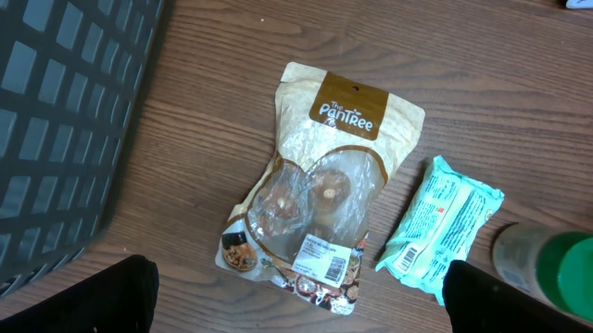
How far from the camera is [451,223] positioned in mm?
286

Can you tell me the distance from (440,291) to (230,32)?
34.6cm

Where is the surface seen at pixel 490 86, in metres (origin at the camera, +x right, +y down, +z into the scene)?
(0.207, -0.087, 0.321)

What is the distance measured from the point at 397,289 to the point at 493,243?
0.111 m

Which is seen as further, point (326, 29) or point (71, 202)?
point (326, 29)

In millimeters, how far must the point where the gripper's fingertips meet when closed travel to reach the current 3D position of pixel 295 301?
240

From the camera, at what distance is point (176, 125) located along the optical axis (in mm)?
322

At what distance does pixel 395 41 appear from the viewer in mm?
325

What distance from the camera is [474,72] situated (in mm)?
322

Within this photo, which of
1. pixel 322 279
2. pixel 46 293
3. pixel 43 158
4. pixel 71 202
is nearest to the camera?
pixel 43 158

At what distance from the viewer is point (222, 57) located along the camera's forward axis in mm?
326

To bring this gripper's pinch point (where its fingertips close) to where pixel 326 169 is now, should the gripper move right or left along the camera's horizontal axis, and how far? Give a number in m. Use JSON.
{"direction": "right", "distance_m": 0.028}

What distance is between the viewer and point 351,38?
326 mm

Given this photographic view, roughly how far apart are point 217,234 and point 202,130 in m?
0.111

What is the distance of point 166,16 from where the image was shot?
328 mm

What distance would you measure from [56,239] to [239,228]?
0.465 ft

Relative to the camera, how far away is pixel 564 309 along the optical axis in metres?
0.232

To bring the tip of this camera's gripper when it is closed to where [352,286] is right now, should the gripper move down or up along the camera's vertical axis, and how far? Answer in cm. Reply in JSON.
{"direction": "down", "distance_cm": 8.0}

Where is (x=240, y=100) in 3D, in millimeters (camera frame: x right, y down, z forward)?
(-61, -72, 323)

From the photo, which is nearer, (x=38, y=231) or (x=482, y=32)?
(x=38, y=231)

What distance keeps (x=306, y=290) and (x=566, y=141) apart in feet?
1.031

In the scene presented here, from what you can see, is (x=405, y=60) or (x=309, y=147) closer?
(x=309, y=147)

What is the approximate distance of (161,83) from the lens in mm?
325

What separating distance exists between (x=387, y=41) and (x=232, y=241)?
0.265m

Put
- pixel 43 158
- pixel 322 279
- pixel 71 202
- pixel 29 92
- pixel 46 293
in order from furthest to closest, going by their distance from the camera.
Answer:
pixel 46 293 → pixel 322 279 → pixel 71 202 → pixel 43 158 → pixel 29 92

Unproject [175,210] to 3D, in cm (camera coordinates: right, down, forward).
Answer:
(-12.9, 4.6, 31.7)

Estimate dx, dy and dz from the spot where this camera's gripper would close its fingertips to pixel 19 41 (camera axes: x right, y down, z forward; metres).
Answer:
(-0.140, -0.098, 0.057)
